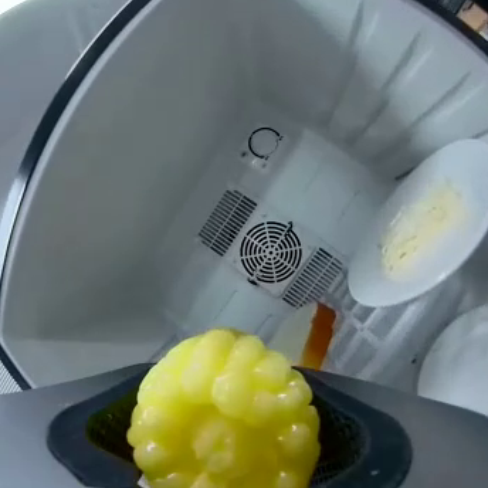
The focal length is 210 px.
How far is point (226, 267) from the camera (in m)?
0.29
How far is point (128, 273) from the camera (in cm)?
24.4
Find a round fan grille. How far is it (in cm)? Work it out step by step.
Location: (270, 247)
Edge pixels: (240, 252), (301, 252)
Apparent size = 301 - 240 = 61 px
Real size ~ 7.8 cm
Distance = focal length * real size / apparent size = 210 * 7.8 / 61 = 26.9 cm
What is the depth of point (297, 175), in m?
0.25
